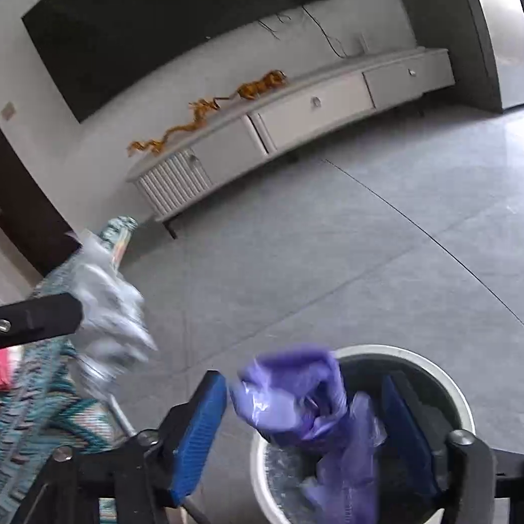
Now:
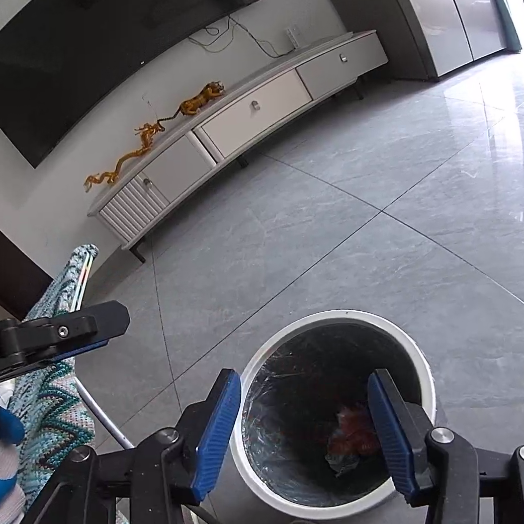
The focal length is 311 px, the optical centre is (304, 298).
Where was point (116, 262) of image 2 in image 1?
[147, 232]
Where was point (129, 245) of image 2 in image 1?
[163, 218]
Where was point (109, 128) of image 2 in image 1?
[163, 98]
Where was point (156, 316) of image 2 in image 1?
[179, 297]
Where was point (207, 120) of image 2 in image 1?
[265, 107]
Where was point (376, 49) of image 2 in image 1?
[445, 68]
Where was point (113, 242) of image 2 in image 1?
[148, 211]
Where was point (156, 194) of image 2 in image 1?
[200, 172]
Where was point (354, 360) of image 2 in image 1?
hidden
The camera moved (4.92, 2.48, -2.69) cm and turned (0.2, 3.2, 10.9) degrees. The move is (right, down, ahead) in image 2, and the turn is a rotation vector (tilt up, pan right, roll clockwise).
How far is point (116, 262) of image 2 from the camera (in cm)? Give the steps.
In image 1: (147, 232)
Lens distortion: too large to triangulate
Estimated depth: about 161.7 cm
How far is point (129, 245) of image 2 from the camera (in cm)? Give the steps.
In image 1: (163, 218)
Lens distortion: too large to triangulate
Estimated depth: about 137.0 cm
